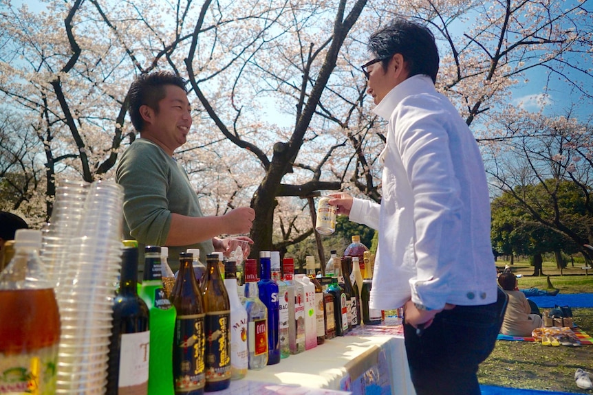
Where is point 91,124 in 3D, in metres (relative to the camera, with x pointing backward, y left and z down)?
(-11.27, 6.35, -2.26)

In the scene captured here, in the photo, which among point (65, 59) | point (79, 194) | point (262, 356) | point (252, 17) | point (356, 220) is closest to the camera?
point (79, 194)

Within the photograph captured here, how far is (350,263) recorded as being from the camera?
2.26 m

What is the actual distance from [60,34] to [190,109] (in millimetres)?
10917

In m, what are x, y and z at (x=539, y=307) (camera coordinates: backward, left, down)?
(-10.59, -7.07, 3.20)

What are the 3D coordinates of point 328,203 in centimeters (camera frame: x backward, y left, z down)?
(-185, -16, 3)

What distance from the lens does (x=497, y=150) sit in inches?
463

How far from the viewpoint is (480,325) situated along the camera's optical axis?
111 centimetres

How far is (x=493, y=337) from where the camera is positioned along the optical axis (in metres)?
1.16

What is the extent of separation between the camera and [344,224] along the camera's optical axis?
75.5ft

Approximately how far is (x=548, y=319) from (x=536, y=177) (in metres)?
7.65

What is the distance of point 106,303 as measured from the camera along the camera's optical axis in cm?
69

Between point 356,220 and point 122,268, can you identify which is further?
point 356,220

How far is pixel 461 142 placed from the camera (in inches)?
46.5

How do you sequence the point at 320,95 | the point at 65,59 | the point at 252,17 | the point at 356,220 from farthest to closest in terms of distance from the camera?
the point at 65,59, the point at 252,17, the point at 320,95, the point at 356,220

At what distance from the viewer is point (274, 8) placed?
30.1 feet

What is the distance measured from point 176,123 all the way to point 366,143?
986 cm

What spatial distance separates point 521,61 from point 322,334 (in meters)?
10.2

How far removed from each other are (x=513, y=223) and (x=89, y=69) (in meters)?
19.4

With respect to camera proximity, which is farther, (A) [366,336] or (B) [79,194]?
(A) [366,336]

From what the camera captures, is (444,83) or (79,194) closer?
(79,194)

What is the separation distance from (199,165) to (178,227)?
13.3 m

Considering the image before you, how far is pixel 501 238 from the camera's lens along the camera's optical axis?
19594 millimetres
